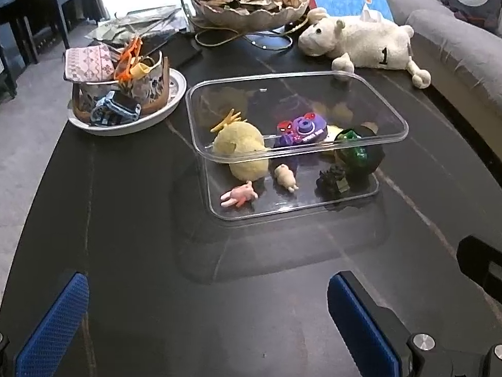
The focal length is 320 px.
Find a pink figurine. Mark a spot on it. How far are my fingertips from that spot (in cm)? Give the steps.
Where the fingertips would meet: pixel (206, 268), depth ≈ 13.1 cm
Pink figurine: pixel (244, 192), depth ≈ 35.4 cm
Forward = object depth − fingertip depth = 35.4 − 13.1 = 22.3 cm
Right of the fingertips ≈ 4.3 cm
Down from the fingertips ≈ -2.6 cm
Distance = √(forward² + right² + down²) = √(22.3² + 4.3² + (-2.6)²) = 22.9 cm
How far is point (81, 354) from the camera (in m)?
0.251
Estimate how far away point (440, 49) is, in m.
0.899
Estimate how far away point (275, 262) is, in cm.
31.0
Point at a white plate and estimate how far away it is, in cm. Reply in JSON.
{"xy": [178, 83], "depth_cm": 53.9}
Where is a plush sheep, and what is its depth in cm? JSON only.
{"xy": [367, 41], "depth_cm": 55.6}
